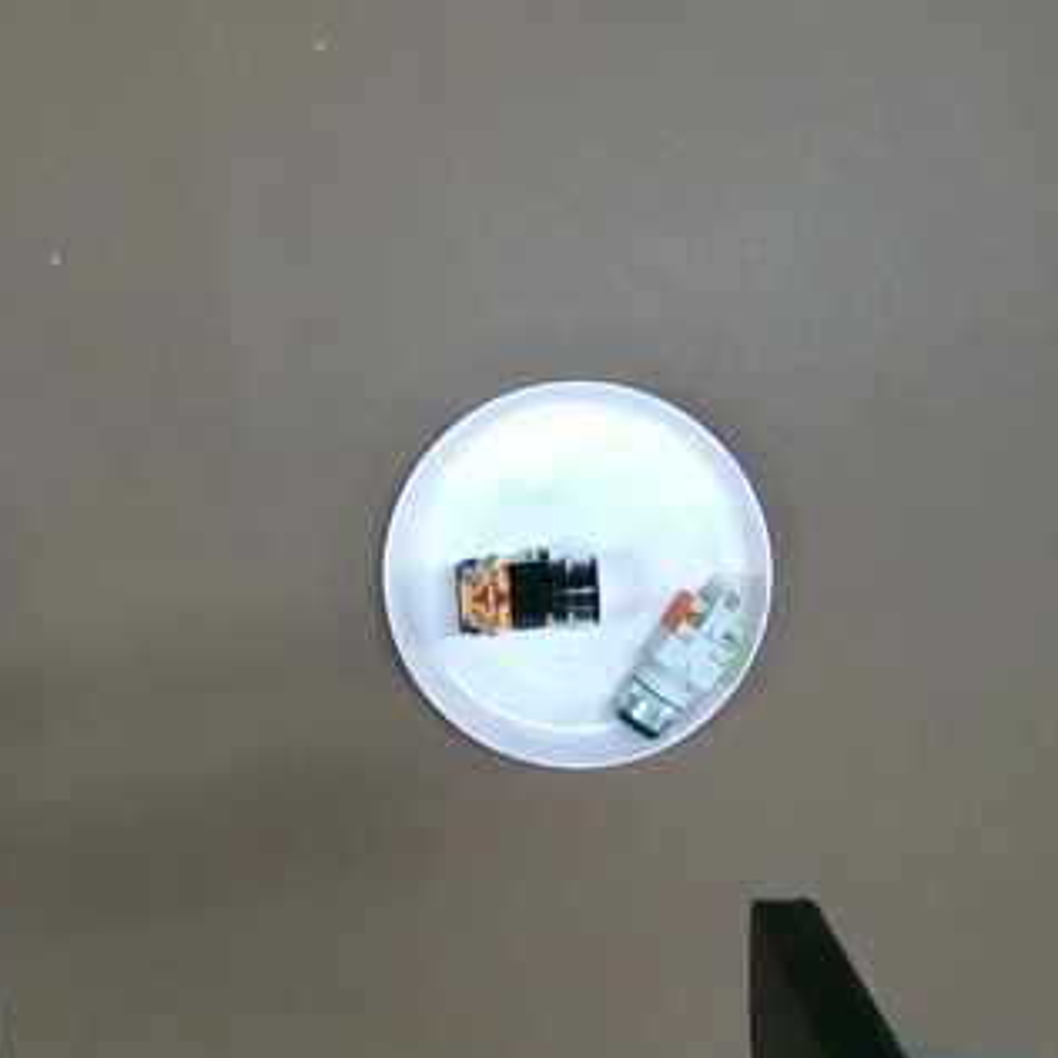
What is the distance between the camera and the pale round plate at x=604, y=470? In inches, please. 25 inches
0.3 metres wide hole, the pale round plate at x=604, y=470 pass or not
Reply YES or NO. YES
